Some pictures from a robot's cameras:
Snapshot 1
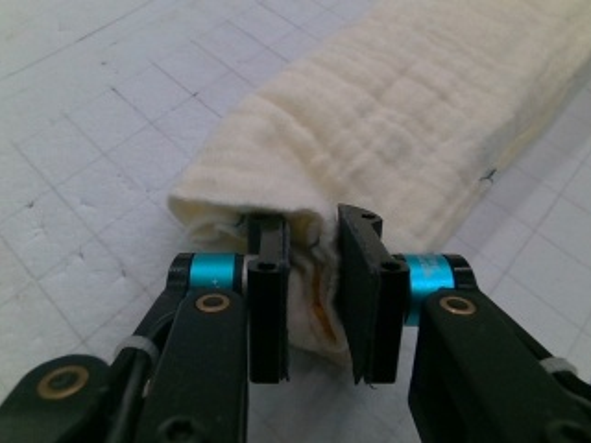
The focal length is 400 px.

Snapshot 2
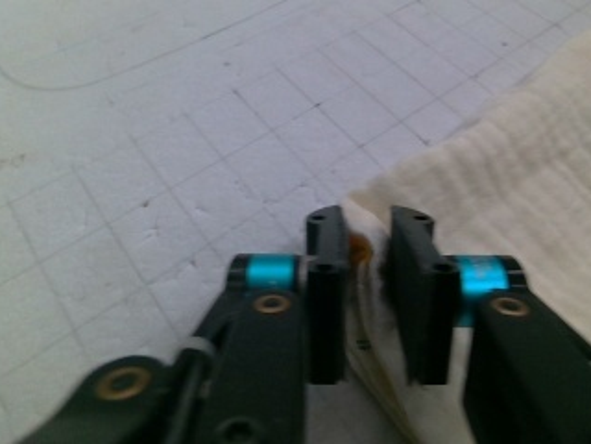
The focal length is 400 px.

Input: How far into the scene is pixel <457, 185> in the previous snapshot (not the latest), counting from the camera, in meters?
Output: 0.12
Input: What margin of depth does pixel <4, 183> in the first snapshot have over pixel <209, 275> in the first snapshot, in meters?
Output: 0.04
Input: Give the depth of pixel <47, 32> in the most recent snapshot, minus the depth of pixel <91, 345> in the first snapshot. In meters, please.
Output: 0.06
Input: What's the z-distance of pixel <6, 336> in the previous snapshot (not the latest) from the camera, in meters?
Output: 0.10
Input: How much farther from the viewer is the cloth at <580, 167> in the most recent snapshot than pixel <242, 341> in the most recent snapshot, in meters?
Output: 0.07
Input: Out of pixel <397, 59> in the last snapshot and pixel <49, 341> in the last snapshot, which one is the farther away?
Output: pixel <397, 59> in the last snapshot
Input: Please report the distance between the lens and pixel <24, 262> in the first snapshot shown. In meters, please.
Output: 0.11
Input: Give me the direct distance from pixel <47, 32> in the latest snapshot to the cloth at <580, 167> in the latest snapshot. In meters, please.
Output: 0.21
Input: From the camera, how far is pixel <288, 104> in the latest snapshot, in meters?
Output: 0.14
